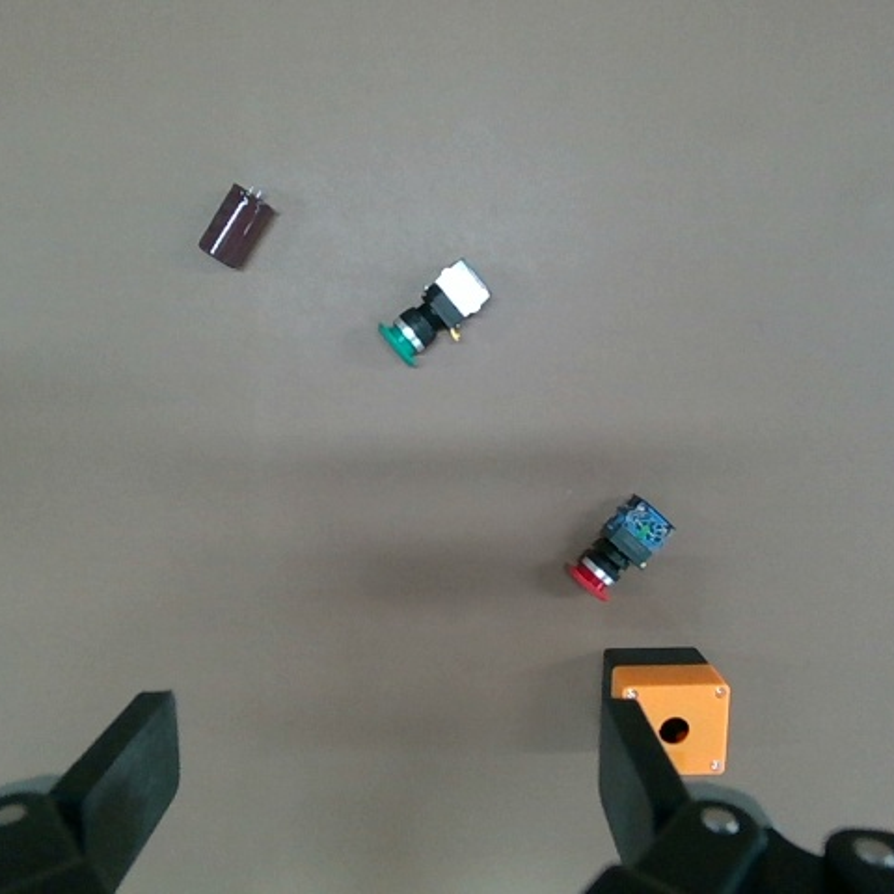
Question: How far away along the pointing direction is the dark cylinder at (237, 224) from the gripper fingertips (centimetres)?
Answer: 35.5 cm

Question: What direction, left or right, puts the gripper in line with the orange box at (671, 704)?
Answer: right

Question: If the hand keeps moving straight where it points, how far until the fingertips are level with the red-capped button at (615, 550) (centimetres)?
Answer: 37.2 cm

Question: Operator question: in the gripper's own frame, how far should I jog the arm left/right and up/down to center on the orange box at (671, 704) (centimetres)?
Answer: 17.8 cm right; 16.3 cm down

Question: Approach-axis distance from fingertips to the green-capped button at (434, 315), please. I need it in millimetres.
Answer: 359 mm

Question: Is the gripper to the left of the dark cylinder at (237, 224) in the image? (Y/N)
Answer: N

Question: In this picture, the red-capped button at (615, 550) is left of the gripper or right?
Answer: right

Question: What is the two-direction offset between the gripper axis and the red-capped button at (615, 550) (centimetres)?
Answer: 14.4 cm right; 5.9 cm down

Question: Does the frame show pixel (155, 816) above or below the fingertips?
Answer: below

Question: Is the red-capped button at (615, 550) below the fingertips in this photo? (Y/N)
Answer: N

